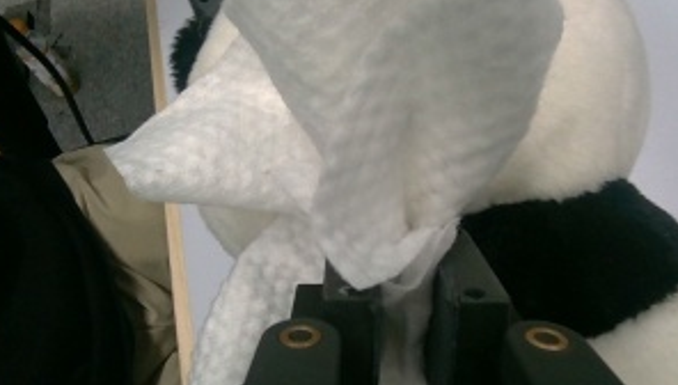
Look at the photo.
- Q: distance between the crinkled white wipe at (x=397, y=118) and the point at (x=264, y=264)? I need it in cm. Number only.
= 4.3
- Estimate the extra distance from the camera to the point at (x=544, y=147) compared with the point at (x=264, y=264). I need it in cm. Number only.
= 2.2
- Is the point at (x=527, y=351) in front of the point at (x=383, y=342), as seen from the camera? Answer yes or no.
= Yes.
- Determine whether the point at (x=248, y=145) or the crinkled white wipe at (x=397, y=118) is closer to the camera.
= crinkled white wipe at (x=397, y=118)
